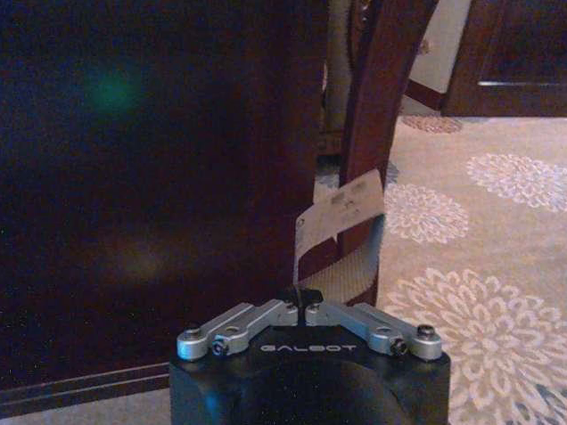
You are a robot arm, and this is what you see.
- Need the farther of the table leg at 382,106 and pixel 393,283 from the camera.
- pixel 393,283
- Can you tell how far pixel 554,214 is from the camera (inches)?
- 43.7in
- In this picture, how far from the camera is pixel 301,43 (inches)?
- 29.5in
